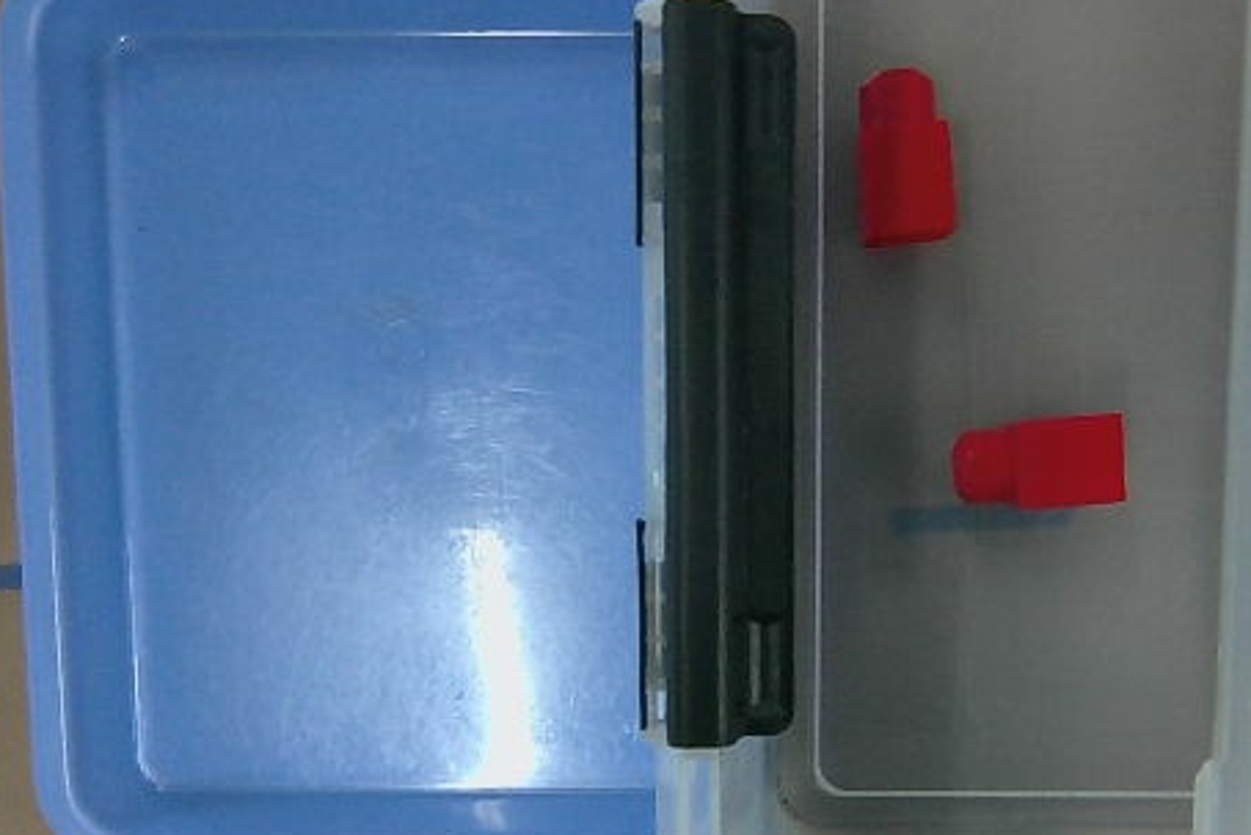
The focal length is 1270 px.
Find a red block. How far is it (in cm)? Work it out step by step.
Pixel: (1034, 464)
Edges: (953, 471), (1124, 457)
Size in pixels = √((1124 - 953)² + (471 - 457)²) = 172 px
Actual size ≈ 5.9 cm
Depth = focal length · actual size / size in pixels = 1270 · 5.9 / 172 = 43.6 cm
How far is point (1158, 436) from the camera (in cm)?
48.1
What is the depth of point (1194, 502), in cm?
48.3
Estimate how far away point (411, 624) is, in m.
0.49
